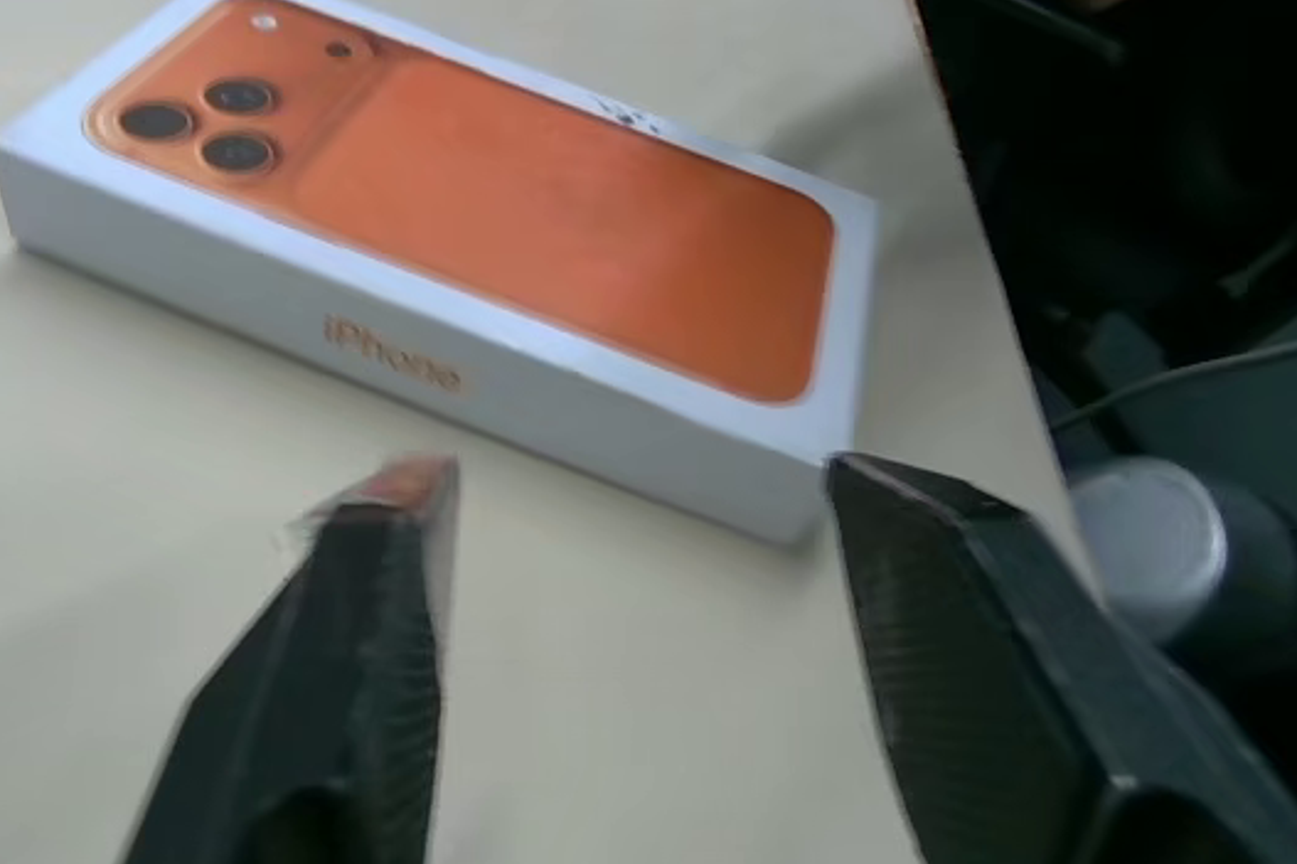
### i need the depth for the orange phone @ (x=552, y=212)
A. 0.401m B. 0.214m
B

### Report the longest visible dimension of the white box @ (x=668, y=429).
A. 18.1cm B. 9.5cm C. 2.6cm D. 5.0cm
A

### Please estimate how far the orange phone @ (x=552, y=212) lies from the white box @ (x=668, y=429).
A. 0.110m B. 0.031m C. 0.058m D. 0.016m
C

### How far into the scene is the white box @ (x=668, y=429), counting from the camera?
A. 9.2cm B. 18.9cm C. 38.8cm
B

